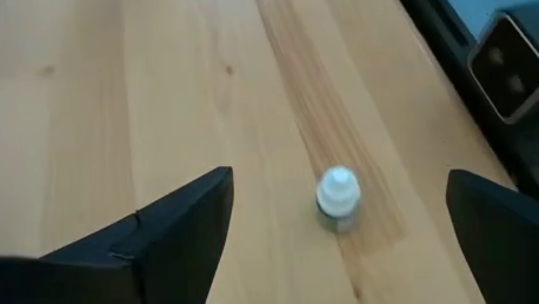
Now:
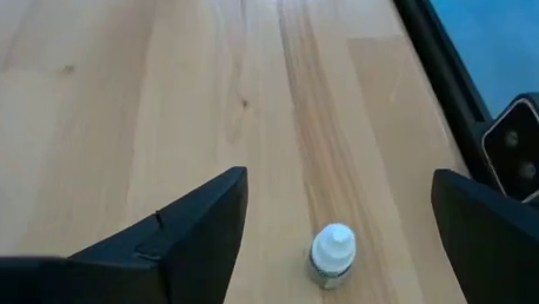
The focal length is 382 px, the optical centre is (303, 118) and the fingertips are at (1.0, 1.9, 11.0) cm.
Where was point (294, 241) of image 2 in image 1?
[302, 192]
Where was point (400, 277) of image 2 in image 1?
[407, 208]
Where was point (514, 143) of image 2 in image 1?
[499, 59]
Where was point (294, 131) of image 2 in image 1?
[282, 88]
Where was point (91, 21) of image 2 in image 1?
[59, 18]
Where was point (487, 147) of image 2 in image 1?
[475, 70]
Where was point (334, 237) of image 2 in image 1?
[336, 181]
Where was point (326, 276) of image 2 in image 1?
[335, 220]
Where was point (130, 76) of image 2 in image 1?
[110, 65]
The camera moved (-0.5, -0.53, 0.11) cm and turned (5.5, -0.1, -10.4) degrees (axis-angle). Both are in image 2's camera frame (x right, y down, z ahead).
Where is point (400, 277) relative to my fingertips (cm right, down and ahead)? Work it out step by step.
Match in image 1: (407, 208)
Lens distortion: small
Corrected for the turn = (407, 208) rotated by (-5.5, 0.1, 10.4) degrees = (389, 266)
Parallax in x = 389 − 400 = -11 px
Pixels from centre = 389 − 303 = 86 px
Depth = (focal length × move right − pixels from centre × move ahead) ÷ parallax = (382 × (-0.5) − 86 × 0.11) ÷ (-11) = (-191 − 9.46) ÷ (-11) = -200.46 ÷ (-11) = 18.2 cm
Right of the camera = (x − centre x) × depth ÷ focal length = (400 − 303) × 18.2 ÷ 382 = 4.6 cm
Down from the camera = (y − centre y) × depth ÷ focal length = (277 − 118) × 18.2 ÷ 382 = 7.6 cm
From the fingertips = (right, down, depth) − fingertips = (4.6, 7.6, 18.2) − (1.0, 1.9, 11.0) = (3.6, 5.7, 7.2) cm
Would closing now pinch that exact spot? no
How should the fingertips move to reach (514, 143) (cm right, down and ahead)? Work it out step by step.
Match in image 1: (499, 59)
Lens distortion: small
Corrected for the turn = (499, 59) rotated by (-5.5, 0.1, 10.4) degrees = (503, 132)
Parallax in x = 503 − 514 = -11 px
Pixels from centre = 503 − 303 = 200 px
Depth = (focal length × move right − pixels from centre × move ahead) ÷ parallax = (382 × (-0.5) − 200 × 0.11) ÷ (-11) = (-191 − 22) ÷ (-11) = -213 ÷ (-11) = 19.4 cm
Right of the camera = (x − centre x) × depth ÷ focal length = (514 − 303) × 19.4 ÷ 382 = 10.7 cm
Down from the camera = (y − centre y) × depth ÷ focal length = (143 − 118) × 19.4 ÷ 382 = 1.3 cm
From the fingertips = (right, down, depth) − fingertips = (10.7, 1.3, 19.4) − (1.0, 1.9, 11.0) = (9.7, -0.6, 8.4) cm
Would closing now pinch that exact spot? no
